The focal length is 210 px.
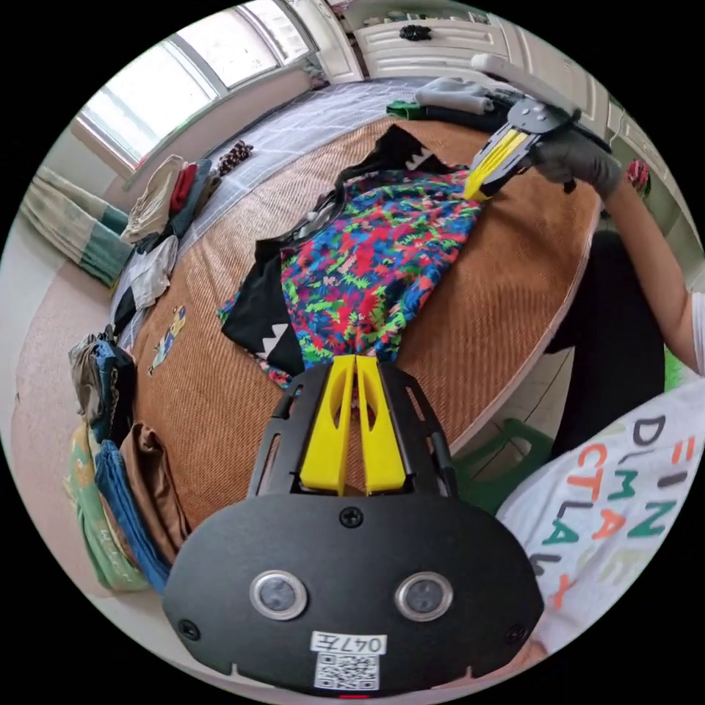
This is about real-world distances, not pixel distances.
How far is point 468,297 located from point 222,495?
0.570 m

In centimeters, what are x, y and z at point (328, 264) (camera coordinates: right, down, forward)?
(-4.7, -16.9, 34.6)

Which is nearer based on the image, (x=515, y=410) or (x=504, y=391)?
(x=504, y=391)

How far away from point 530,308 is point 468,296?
4.82 inches

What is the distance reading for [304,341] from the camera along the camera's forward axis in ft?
1.039

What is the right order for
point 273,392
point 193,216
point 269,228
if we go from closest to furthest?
point 273,392, point 269,228, point 193,216

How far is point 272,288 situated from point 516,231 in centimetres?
49.7

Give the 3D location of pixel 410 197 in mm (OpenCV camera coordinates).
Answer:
(119, -340, 351)

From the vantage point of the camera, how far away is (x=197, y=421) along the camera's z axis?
0.366m

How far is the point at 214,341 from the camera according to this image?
0.405 meters

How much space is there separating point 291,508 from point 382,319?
0.888ft

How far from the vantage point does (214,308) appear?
1.445 ft

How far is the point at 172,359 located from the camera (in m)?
0.455

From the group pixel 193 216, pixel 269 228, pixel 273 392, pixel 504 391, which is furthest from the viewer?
pixel 193 216

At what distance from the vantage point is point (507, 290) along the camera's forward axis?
277 mm

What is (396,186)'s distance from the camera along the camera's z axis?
0.356 meters

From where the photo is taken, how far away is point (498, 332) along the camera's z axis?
0.898ft

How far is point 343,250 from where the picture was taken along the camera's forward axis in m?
0.345

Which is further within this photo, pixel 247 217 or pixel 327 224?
pixel 247 217

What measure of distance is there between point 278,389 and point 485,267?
15.88 inches

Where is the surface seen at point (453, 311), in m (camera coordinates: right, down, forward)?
(0.149, -0.070, 0.287)

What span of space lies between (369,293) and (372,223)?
16.9 cm
